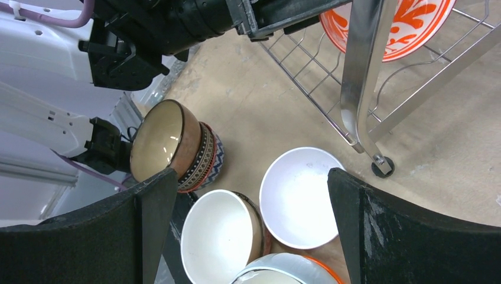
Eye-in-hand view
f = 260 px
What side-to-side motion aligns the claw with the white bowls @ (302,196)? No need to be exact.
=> 0.06 metres right
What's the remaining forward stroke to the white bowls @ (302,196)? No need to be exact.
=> about 0.08 metres
